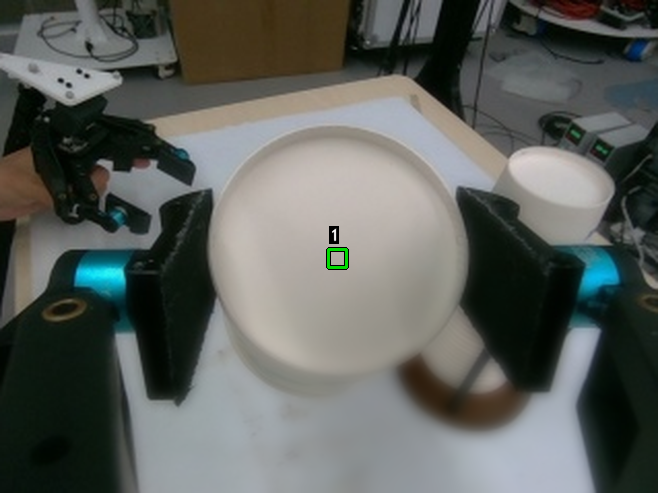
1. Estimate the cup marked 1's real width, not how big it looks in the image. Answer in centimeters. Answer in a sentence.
It's about 5.5 centimetres across.
